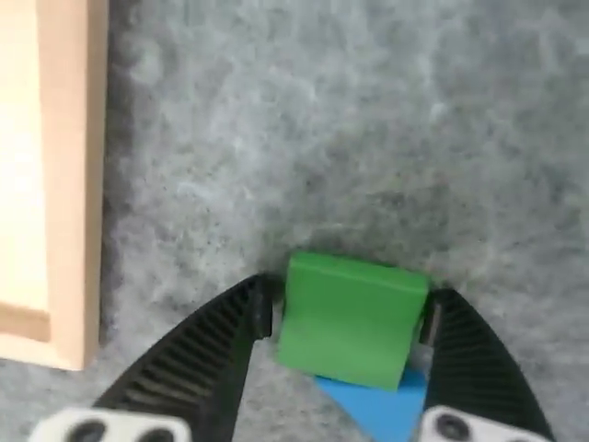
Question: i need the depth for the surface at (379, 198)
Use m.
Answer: about 0.106 metres

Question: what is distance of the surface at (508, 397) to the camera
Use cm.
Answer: about 8.0 centimetres

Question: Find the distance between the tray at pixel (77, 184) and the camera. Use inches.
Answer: about 3.8 inches

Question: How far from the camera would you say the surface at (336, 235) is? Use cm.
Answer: about 11.1 centimetres

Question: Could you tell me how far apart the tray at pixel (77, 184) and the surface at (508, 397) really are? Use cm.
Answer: about 10.2 centimetres

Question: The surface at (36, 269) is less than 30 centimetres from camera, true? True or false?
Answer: true

